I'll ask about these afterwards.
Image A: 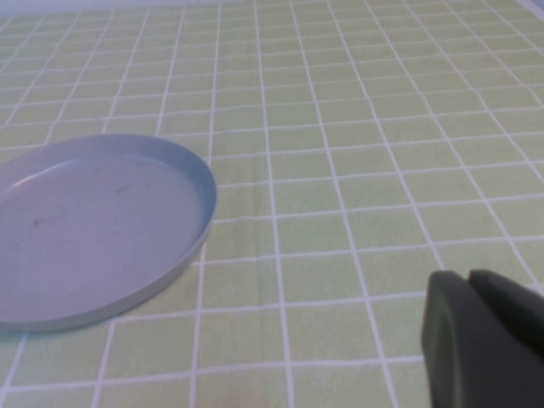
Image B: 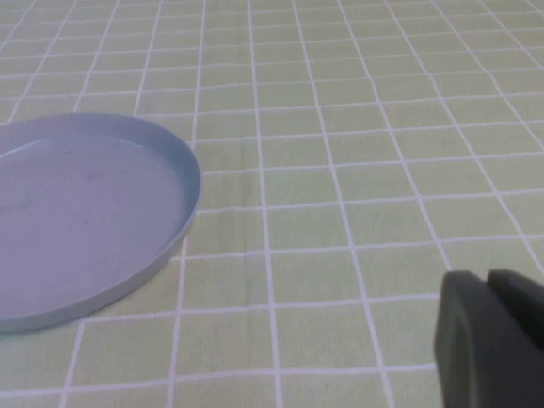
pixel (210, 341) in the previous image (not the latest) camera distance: 28 cm
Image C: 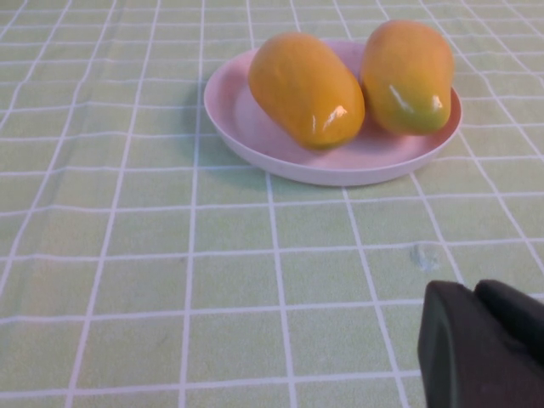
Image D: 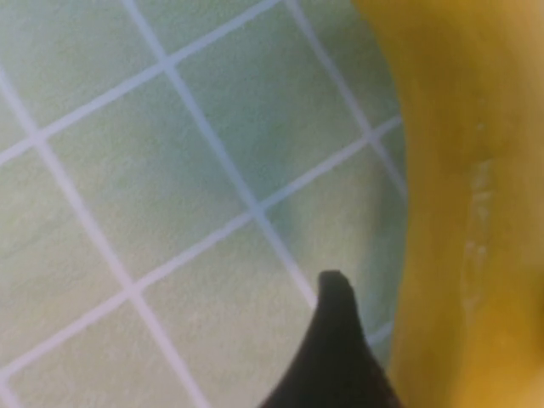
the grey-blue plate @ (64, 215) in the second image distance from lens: 35 cm
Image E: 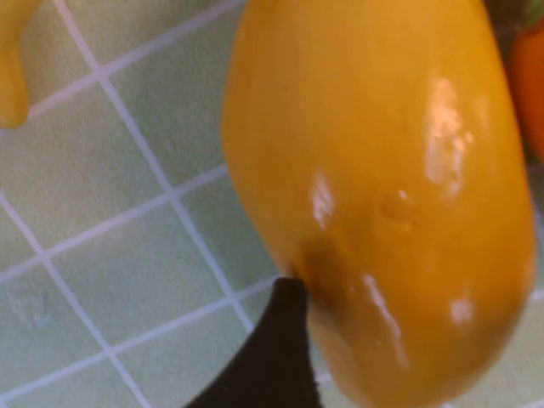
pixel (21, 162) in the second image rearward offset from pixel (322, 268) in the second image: 8 cm
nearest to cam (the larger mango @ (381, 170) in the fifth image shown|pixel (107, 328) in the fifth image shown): the larger mango @ (381, 170) in the fifth image shown
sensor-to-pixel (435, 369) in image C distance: 8 cm
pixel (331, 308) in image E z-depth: 11 cm
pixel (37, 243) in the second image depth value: 33 cm
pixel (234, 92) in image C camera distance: 41 cm
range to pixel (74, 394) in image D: 15 cm
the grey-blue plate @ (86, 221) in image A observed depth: 36 cm
